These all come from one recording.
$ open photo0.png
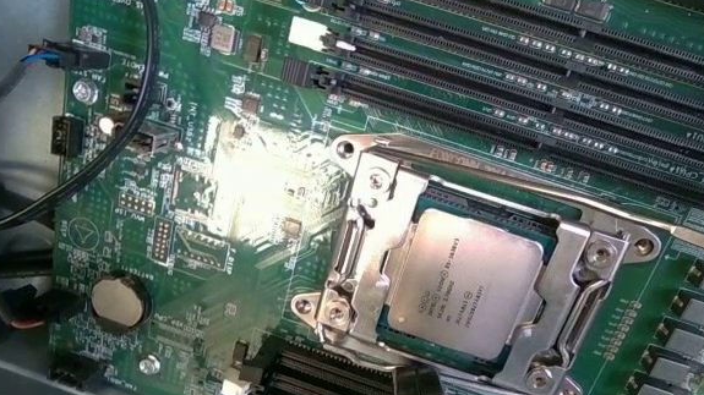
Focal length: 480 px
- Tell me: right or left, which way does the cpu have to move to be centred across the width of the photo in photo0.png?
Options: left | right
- left
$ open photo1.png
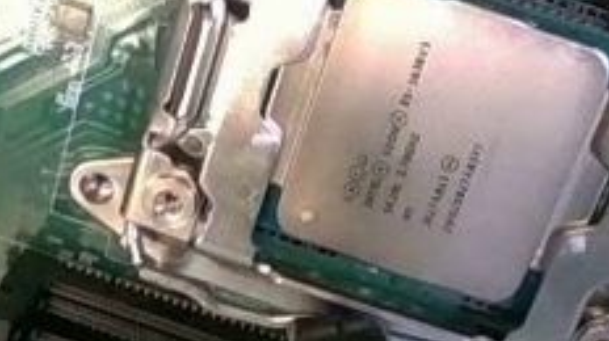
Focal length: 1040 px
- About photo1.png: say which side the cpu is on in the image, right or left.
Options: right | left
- right
